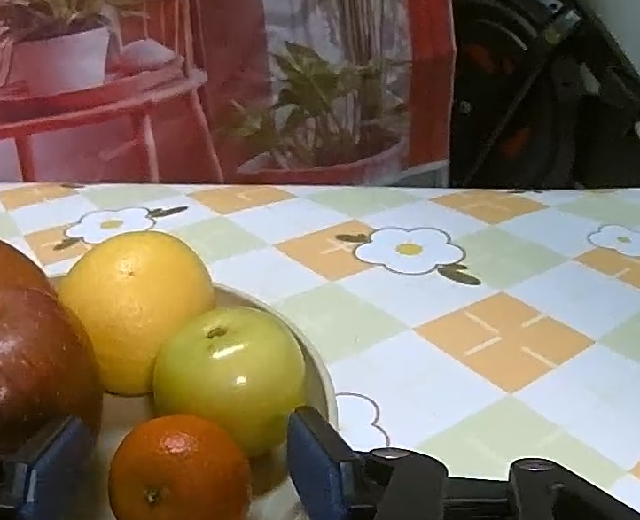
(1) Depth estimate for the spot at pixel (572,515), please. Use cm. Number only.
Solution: 8.2
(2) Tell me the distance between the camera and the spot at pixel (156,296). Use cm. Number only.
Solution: 20.6
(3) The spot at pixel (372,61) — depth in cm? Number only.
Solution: 112.2
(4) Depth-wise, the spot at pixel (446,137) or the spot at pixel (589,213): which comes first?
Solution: spot at pixel (589,213)
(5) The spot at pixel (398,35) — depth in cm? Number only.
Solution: 112.8
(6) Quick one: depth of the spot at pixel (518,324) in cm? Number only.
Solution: 26.9
